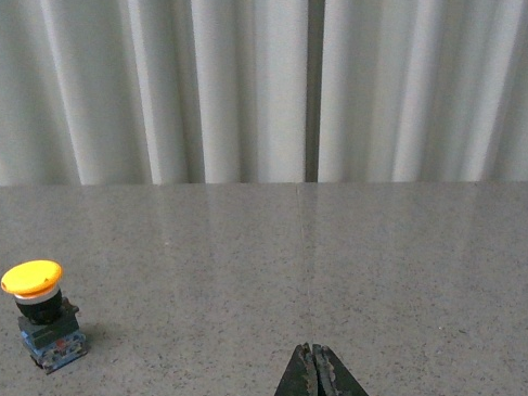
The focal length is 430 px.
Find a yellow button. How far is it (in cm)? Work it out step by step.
Position in the image: (30, 278)
Edges: (2, 281), (61, 274)
Span in pixels = √((61 − 2)² + (281 − 274)²) = 59 px
Actual span ≈ 3.8 cm
Depth = focal length × actual span / span in pixels = 430 × 3.8 / 59 = 27.7 cm
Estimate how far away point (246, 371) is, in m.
0.315
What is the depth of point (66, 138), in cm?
66.6
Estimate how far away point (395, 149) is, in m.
0.663
